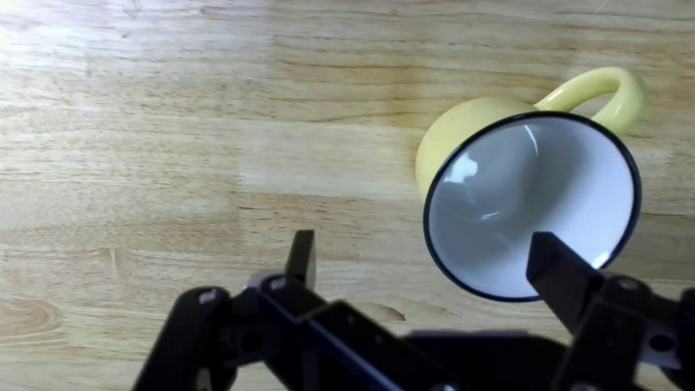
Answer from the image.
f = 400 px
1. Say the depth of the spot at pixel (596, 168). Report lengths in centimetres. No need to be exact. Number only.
19
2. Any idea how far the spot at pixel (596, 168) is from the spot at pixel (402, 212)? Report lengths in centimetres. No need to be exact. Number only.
12
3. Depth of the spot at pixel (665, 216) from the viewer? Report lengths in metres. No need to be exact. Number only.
0.27
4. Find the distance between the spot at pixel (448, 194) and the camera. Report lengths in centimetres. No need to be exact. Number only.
26
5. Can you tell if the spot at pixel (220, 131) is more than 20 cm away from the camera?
Yep
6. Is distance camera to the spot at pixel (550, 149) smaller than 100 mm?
Nope
